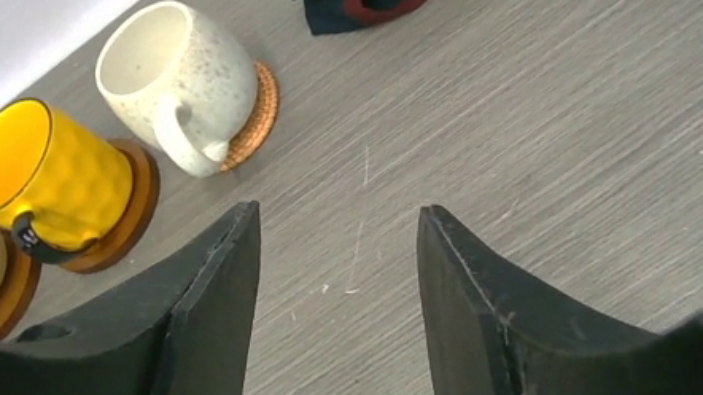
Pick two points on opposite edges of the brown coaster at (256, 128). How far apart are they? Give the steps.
True span ≈ 7.0 cm
Edge pixels: (242, 161), (272, 73)
Apparent span = √((272 - 242)² + (161 - 73)²) = 93 px
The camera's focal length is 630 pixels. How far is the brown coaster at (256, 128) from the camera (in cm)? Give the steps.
Distance from the camera = focal length × true span / apparent span = 630 × 7.0 / 93 = 47.4 cm
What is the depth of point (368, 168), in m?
0.399
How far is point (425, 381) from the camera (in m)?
0.323
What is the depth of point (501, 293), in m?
0.089
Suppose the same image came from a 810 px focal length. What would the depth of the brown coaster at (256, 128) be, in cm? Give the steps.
Distance from the camera = focal length × true span / apparent span = 810 × 7.0 / 93 = 61.0 cm
